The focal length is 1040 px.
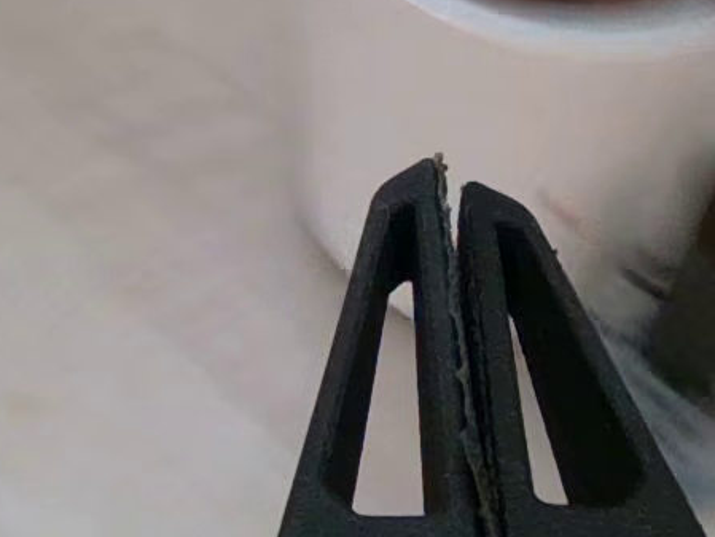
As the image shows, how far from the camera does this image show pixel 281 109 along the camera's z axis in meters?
0.63

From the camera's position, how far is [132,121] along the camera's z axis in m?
0.63

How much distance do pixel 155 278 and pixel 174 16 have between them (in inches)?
7.76

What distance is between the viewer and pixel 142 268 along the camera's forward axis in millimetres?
580

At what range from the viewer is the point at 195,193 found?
23.86 inches

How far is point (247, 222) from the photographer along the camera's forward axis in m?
0.60

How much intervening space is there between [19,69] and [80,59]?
3.8 cm

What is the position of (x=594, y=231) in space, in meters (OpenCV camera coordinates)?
(0.106, -0.017, 0.465)

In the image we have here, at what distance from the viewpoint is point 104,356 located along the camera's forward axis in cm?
55.1

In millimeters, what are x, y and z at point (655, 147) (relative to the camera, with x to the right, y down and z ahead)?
(121, -50, 423)

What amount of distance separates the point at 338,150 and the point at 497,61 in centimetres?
12.7

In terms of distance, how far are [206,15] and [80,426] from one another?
0.29m

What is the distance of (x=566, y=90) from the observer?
372mm

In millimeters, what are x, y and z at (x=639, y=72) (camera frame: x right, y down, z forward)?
(100, -70, 367)

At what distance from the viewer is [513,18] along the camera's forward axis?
359 mm

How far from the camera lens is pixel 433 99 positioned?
1.305ft
